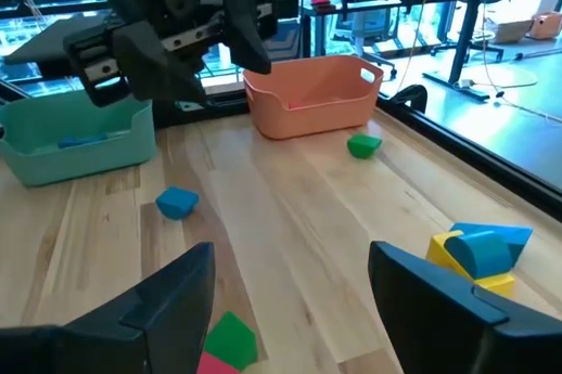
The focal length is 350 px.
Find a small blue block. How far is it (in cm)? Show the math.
Pixel: (177, 201)
Opposite edges: (164, 215), (188, 191)
Span in pixels = √((188 - 164)² + (215 - 191)²) = 34 px
Physical span ≈ 3.6 cm
Depth = focal length · physical span / span in pixels = 350 · 3.6 / 34 = 37.1 cm
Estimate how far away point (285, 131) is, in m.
0.519
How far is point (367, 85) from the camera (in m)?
0.573
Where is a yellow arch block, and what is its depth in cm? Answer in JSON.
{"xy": [502, 282], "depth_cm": 25.8}
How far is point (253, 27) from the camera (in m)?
0.273
